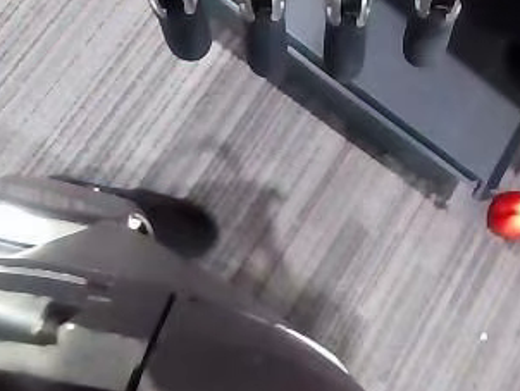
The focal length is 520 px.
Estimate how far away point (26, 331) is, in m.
0.13
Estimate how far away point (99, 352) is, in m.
0.13
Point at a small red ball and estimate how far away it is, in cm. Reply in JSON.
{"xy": [512, 211], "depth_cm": 65.3}
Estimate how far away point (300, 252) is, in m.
0.62
